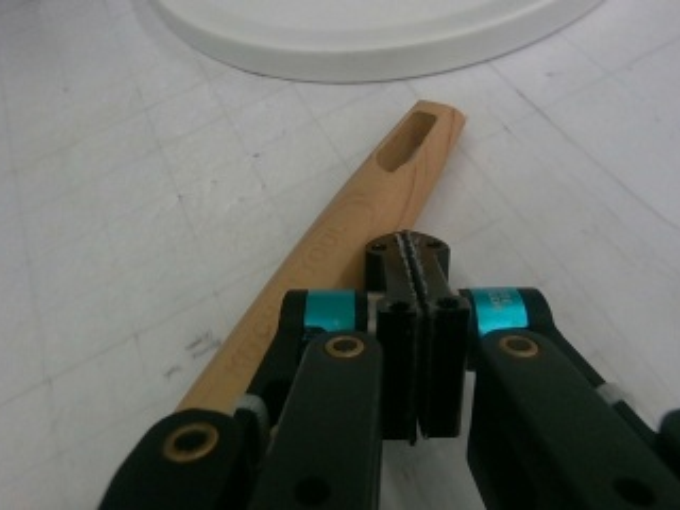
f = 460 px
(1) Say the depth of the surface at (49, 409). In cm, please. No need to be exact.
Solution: 11 cm
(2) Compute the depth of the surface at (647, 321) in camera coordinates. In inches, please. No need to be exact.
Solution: 4 in
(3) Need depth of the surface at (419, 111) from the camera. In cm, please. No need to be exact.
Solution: 11 cm
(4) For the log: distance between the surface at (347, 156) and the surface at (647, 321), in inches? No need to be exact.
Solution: 3 in
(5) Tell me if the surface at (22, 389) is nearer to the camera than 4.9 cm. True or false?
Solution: False
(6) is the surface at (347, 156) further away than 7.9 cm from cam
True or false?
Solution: True
